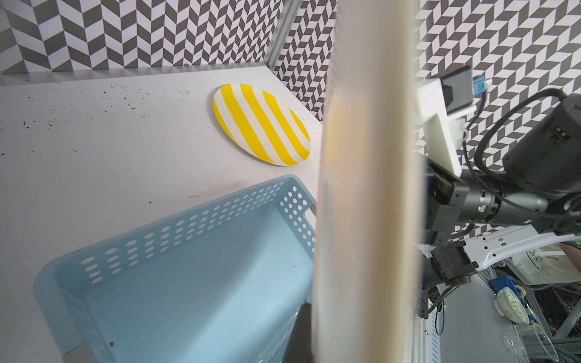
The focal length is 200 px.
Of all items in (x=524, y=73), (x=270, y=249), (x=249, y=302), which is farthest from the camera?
(x=524, y=73)

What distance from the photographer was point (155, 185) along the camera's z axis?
31.3cm

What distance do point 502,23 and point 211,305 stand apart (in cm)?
77.8

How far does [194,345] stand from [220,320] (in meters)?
0.04

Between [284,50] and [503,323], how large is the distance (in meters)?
1.12

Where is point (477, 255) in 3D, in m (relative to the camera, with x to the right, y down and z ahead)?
(0.361, 0.124, 0.427)

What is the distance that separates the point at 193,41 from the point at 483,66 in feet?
2.27

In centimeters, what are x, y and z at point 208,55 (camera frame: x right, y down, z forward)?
(-24.1, -31.9, 50.9)

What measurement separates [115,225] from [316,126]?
22.81 inches

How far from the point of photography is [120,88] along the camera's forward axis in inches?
14.43

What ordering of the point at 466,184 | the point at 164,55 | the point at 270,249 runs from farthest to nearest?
the point at 164,55
the point at 270,249
the point at 466,184

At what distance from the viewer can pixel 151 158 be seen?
331 mm

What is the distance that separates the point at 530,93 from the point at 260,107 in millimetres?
677

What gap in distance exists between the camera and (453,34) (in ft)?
1.64

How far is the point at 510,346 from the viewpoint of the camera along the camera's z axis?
1.913ft

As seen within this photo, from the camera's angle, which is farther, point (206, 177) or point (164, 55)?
point (164, 55)

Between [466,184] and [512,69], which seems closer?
[466,184]

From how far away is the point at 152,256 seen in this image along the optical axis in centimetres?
25.3

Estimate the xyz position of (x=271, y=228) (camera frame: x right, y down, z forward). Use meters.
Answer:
(-0.063, 0.065, 0.384)

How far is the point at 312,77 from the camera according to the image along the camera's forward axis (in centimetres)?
69.6

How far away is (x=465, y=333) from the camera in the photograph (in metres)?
0.53

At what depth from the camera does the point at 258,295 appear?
1.019ft
